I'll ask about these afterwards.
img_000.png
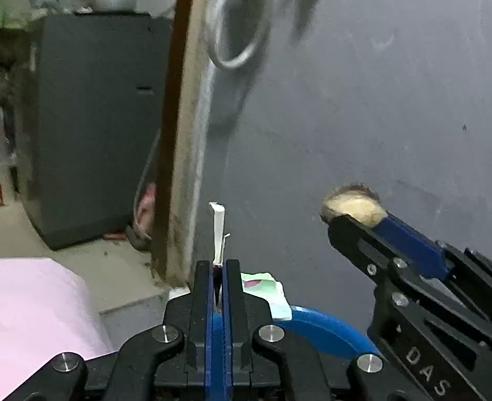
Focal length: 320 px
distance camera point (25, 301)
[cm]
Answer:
Point (25, 301) sits about 21.9 cm away.
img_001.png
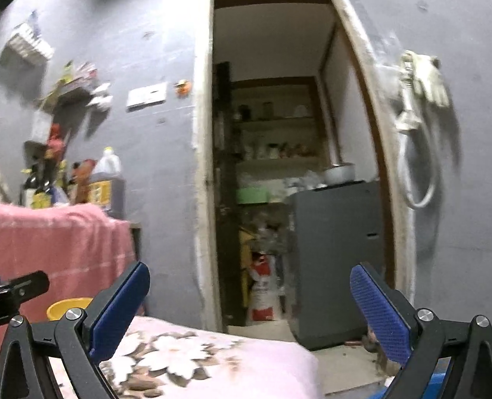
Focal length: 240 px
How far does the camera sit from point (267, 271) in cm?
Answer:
Maybe 158.3 cm.
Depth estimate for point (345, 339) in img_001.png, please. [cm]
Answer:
About 102.0 cm from the camera.
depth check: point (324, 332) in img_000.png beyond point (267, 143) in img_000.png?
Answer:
No
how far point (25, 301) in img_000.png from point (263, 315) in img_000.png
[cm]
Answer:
Close to 23.7 cm.
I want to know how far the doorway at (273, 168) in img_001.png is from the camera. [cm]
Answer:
Approximately 210.1 cm.
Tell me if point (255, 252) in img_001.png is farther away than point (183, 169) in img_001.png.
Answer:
Yes
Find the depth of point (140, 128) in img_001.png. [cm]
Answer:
Around 81.4 cm.
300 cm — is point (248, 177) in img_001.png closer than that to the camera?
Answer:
Yes
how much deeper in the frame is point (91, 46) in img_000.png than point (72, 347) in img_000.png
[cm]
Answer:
64.2 cm more distance.
